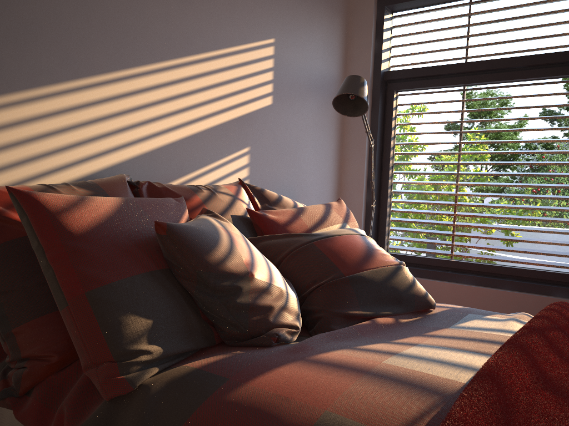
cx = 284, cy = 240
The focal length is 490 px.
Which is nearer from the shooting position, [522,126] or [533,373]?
[533,373]

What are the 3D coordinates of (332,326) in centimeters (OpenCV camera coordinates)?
(16, 30, 170)

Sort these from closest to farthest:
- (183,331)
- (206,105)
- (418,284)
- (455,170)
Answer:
(183,331) < (418,284) < (206,105) < (455,170)

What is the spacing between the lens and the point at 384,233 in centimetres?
364

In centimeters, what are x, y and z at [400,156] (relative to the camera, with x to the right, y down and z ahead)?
(84, -61, 358)

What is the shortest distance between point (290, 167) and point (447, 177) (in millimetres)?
1116

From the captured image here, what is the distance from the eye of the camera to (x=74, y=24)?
1883 mm

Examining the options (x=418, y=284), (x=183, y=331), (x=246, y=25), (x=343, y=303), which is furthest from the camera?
(x=246, y=25)

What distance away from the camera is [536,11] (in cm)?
301

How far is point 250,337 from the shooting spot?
1.48 metres

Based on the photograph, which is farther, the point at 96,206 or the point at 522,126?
the point at 522,126

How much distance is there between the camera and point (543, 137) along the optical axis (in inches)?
119

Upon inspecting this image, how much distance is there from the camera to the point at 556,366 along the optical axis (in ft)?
3.82

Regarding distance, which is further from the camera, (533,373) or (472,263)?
(472,263)

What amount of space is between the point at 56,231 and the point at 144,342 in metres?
0.37

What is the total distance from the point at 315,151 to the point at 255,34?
899mm

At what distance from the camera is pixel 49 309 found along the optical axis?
139 centimetres

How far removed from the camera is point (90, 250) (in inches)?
51.6

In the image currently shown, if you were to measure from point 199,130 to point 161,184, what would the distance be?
57 centimetres

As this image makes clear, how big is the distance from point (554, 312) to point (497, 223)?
5.71ft

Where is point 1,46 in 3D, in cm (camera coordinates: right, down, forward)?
(-96, -66, 168)

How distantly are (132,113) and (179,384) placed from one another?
1.34 meters

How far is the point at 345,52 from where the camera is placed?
3558 millimetres
